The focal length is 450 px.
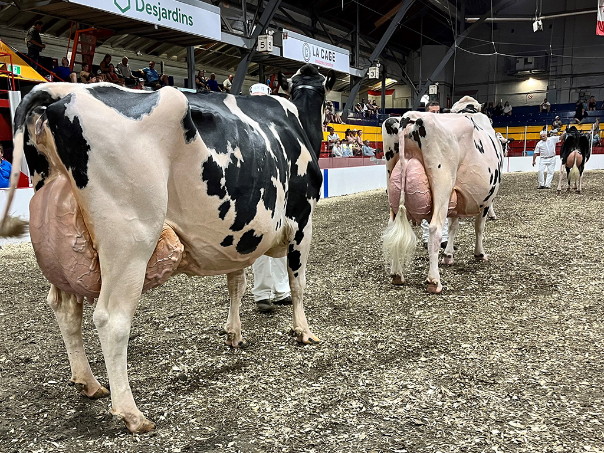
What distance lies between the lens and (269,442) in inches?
84.8

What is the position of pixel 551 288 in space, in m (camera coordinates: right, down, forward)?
(2.39, 0.59, 4.49)

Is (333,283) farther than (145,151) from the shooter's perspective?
Yes

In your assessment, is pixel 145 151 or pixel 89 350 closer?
pixel 145 151

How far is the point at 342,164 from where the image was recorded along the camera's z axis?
1343 centimetres

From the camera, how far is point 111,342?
2.00m

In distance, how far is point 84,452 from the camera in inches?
80.2

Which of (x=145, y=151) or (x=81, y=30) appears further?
(x=81, y=30)

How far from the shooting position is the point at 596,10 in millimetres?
26964

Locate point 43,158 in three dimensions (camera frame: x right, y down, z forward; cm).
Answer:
(-124, -32, 205)

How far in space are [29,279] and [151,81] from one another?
10306 mm

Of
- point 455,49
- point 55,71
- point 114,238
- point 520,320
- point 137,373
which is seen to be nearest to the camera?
point 114,238

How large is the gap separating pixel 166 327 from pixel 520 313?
2928 mm

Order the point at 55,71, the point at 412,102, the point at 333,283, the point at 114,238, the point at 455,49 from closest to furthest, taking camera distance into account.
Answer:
the point at 114,238 → the point at 333,283 → the point at 55,71 → the point at 455,49 → the point at 412,102

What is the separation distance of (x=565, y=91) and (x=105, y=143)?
1418 inches

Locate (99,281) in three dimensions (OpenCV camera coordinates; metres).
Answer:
(-0.95, 0.26, 2.03)

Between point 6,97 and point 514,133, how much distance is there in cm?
2786

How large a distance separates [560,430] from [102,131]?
2.57m

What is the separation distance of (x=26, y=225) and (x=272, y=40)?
1339 cm

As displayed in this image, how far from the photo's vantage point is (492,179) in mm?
4798

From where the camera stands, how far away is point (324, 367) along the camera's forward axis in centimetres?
292

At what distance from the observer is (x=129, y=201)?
1.92 metres

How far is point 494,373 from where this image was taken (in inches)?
113
